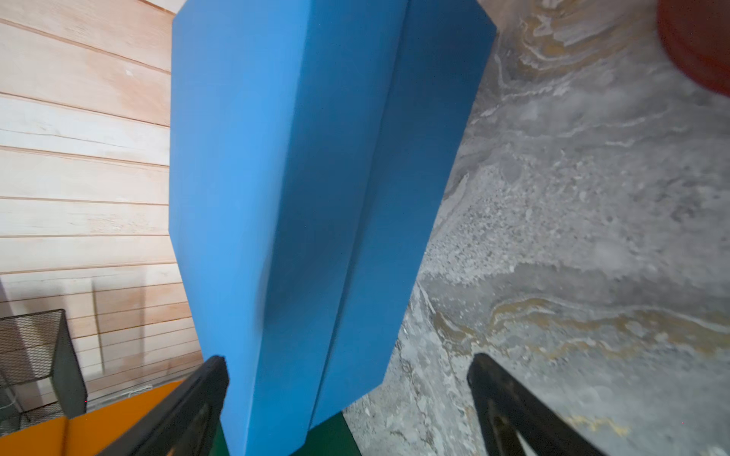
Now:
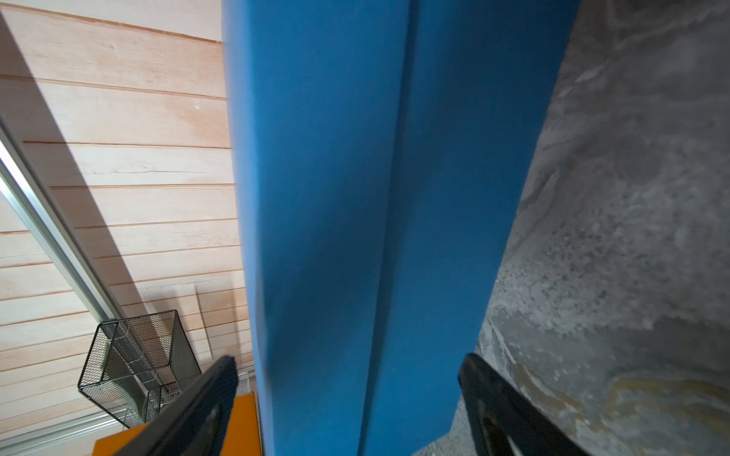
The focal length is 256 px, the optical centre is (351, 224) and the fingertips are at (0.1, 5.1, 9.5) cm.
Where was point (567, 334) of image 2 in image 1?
[469, 284]
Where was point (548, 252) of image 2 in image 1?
[460, 228]
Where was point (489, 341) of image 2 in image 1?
[417, 300]
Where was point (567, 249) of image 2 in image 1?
[471, 226]
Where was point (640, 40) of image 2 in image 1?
[514, 97]
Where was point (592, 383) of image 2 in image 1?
[482, 314]
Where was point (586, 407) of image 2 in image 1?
[478, 332]
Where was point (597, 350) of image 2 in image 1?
[485, 291]
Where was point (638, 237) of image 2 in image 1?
[509, 215]
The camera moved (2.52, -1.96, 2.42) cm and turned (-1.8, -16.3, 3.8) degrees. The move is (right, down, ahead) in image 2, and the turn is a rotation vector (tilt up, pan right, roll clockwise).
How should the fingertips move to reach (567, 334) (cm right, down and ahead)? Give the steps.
In image 1: (469, 284)
Lens distortion: small
Corrected for the turn = (469, 284) rotated by (1.8, 16.3, -3.8) degrees = (577, 275)
Shift in y = 275 - 334 = -59 px
Pixels from centre = 275 - 224 = 51 px
Depth = (focal length × move down - pixels from centre × move ahead) / shift = (256 × (-1.96) - 51 × 2.42) / (-59) = (-501.76 - 123.42) / (-59) = -625.18 / (-59) = 10.6 cm
Right of the camera ≈ 9.0 cm
Down from the camera ≈ 4.3 cm
From the fingertips = (right, down, depth) - fingertips = (9.0, 4.3, 10.6) - (0.1, 5.1, 9.5) = (8.9, -0.8, 1.1) cm
Between the fingers? no
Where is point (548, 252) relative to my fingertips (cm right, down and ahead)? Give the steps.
In image 1: (460, 228)
Lens distortion: small
Corrected for the turn = (460, 228) rotated by (1.8, 16.3, -3.8) degrees = (561, 209)
Shift in y = 209 - 252 = -43 px
Pixels from centre = 209 - 224 = -15 px
Depth = (focal length × move down - pixels from centre × move ahead) / shift = (256 × (-1.96) - (-15) × 2.42) / (-43) = (-501.76 - (-36.3)) / (-43) = -465.46 / (-43) = 10.8 cm
Right of the camera = (x - centre x) × depth / focal length = (548 - 351) × 10.8 / 256 = 8.3 cm
Down from the camera = (y - centre y) × depth / focal length = (252 - 224) × 10.8 / 256 = 1.2 cm
From the fingertips = (right, down, depth) - fingertips = (8.3, 1.2, 10.8) - (0.1, 5.1, 9.5) = (8.2, -3.9, 1.3) cm
Between the fingers? no
